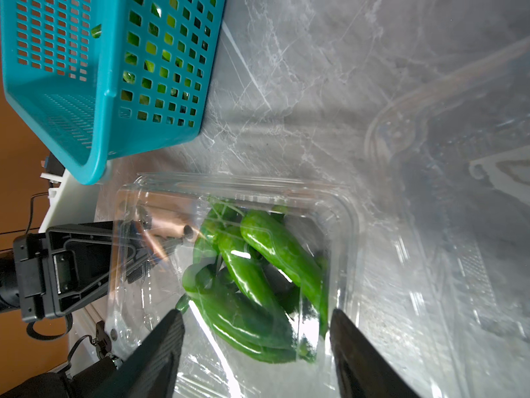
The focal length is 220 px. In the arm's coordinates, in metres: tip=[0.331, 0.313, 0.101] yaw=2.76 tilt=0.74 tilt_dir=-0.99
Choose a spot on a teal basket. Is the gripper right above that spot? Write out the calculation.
Teal basket: at (107, 96)
Going straight down, the gripper lands at: (308, 277)
Offset right in the picture: about -0.100 m
Offset up in the picture: about 0.102 m
Picture right, in the arm's axes = (cos(yaw), sin(yaw)) = (cos(2.76), sin(2.76)) = (-0.928, 0.372)
Picture up, in the arm's axes = (-sin(yaw), cos(yaw)) = (-0.372, -0.928)
Move = offset right * picture right + offset up * picture up = -0.100 * (-0.928, 0.372) + 0.102 * (-0.372, -0.928) = (0.055, -0.132) m
Goal = tip + move = (0.331, 0.313) + (0.055, -0.132) = (0.386, 0.181) m
Length of the move = sqrt(0.055^2 + (-0.132)^2) = 0.143 m
Lined up (within 0.02 m)? 0.143 >= 0.02, so no
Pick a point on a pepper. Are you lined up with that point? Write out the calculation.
Pepper: at (266, 235)
Going straight down, the gripper lands at: (308, 277)
Offset right in the picture: about -0.026 m
Offset up in the picture: about 0.022 m
Picture right, in the arm's axes = (cos(yaw), sin(yaw)) = (cos(2.76), sin(2.76)) = (-0.928, 0.372)
Picture up, in the arm's axes = (-sin(yaw), cos(yaw)) = (-0.372, -0.928)
Move = offset right * picture right + offset up * picture up = -0.026 * (-0.928, 0.372) + 0.022 * (-0.372, -0.928) = (0.016, -0.030) m
Goal = tip + move = (0.331, 0.313) + (0.016, -0.030) = (0.347, 0.283) m
Length of the move = sqrt(0.016^2 + (-0.030)^2) = 0.034 m
Lined up (within 0.02 m)? 0.034 >= 0.02, so no
